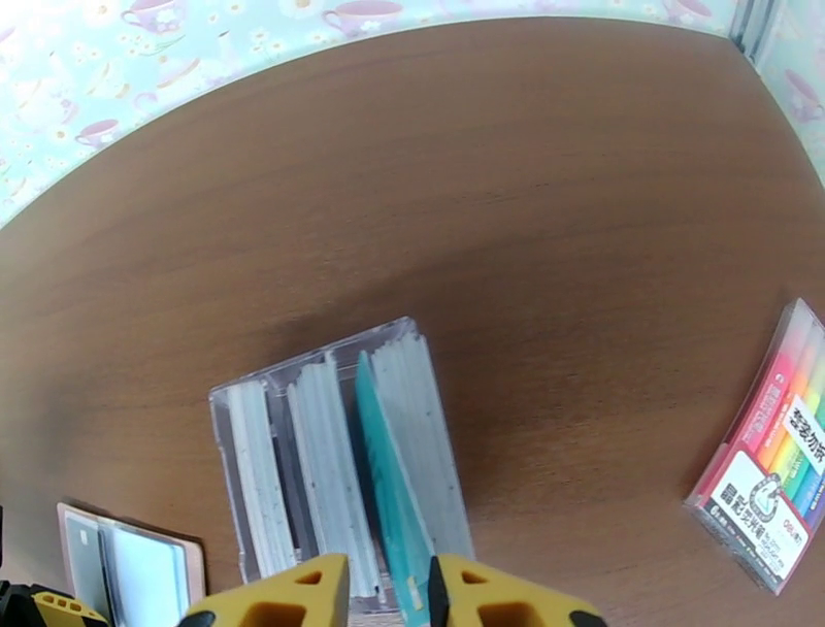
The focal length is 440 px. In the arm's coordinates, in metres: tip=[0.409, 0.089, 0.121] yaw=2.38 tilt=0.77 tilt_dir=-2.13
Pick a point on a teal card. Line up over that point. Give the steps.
Teal card: at (381, 486)
Spot straight below the gripper: (435, 535)
Error right in the picture: about -0.019 m
Error up in the picture: about 0.015 m
Picture right, in the arm's axes = (cos(yaw), sin(yaw)) = (cos(2.38), sin(2.38)) = (-0.724, 0.690)
Picture up, in the arm's axes = (-sin(yaw), cos(yaw)) = (-0.690, -0.724)
Move = error right * picture right + error up * picture up = -0.019 * (-0.724, 0.690) + 0.015 * (-0.690, -0.724) = (0.003, -0.024) m
New position = tip + move = (0.409, 0.089) + (0.003, -0.024) = (0.412, 0.065) m
Distance to move = sqrt(0.003^2 + (-0.024)^2) = 0.024 m
Lined up to begin with (within 0.02 m)? 0.024 >= 0.02, so no
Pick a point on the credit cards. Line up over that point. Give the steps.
Credit cards: at (413, 433)
Spot straight below the gripper: (435, 535)
Error right in the picture: about -0.006 m
Error up in the picture: about 0.031 m
Picture right, in the arm's axes = (cos(yaw), sin(yaw)) = (cos(2.38), sin(2.38)) = (-0.724, 0.690)
Picture up, in the arm's axes = (-sin(yaw), cos(yaw)) = (-0.690, -0.724)
Move = error right * picture right + error up * picture up = -0.006 * (-0.724, 0.690) + 0.031 * (-0.690, -0.724) = (-0.017, -0.027) m
New position = tip + move = (0.409, 0.089) + (-0.017, -0.027) = (0.392, 0.062) m
Distance to move = sqrt((-0.017)^2 + (-0.027)^2) = 0.032 m
Lined up to begin with (within 0.02 m)? 0.032 >= 0.02, so no
